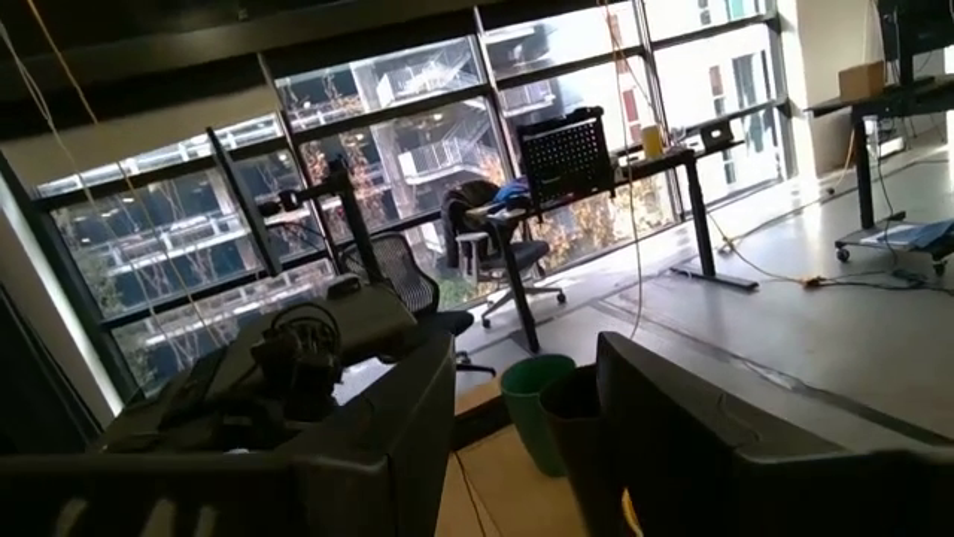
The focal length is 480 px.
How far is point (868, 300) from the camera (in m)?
2.666
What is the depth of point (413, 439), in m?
0.065
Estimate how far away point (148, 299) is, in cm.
348.0
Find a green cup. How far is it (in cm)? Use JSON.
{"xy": [528, 378], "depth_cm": 51.3}
